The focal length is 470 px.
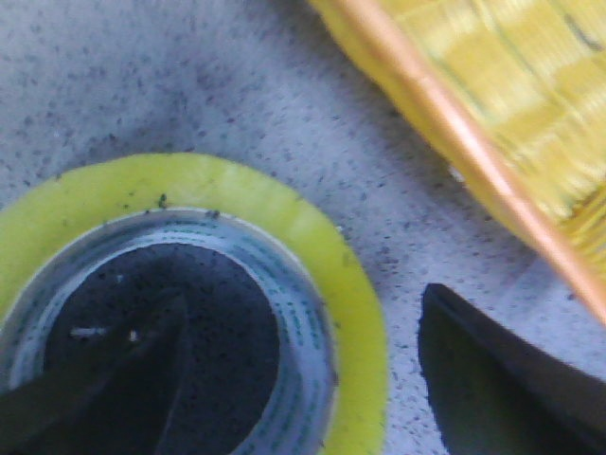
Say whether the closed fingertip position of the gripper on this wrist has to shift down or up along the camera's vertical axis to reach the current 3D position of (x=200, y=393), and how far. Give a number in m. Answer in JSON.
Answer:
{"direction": "down", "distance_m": 0.025}

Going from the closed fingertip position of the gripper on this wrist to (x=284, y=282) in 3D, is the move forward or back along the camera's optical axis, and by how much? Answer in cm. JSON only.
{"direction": "forward", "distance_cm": 3.8}

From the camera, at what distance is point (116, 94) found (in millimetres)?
165

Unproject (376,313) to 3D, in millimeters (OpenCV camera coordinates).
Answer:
(25, 35, 158)

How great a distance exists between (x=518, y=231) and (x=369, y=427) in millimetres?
78

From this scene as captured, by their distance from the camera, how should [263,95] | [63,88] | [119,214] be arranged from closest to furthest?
[119,214] < [63,88] < [263,95]

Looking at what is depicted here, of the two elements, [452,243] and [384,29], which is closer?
[384,29]

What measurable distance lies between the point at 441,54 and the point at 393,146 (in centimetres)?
4.6

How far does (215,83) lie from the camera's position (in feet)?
0.58

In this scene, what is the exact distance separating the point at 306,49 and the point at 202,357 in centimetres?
12.6

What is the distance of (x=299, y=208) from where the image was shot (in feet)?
0.51

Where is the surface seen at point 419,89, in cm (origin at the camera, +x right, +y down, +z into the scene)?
(3.6, -3.7, 14.6)

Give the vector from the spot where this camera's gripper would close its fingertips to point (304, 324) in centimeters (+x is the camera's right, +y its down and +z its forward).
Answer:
(0.1, 0.5, 3.8)

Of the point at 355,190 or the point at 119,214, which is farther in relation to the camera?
the point at 355,190

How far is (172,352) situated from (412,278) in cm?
11.1

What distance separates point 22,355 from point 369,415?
0.10 meters

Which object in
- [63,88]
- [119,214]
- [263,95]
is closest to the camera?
[119,214]

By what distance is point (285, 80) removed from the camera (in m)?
0.19

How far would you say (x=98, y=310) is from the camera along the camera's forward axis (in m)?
0.14

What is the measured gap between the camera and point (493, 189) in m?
0.15

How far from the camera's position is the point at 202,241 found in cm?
15.0

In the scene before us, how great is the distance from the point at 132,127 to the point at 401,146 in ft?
0.35

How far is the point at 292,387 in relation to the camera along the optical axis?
153 millimetres

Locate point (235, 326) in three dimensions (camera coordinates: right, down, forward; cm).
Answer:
(-2.2, 3.9, 15.3)

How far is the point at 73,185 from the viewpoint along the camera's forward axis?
0.14m

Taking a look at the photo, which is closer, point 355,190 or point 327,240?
point 327,240

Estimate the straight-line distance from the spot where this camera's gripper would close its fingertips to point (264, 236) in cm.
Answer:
4.4
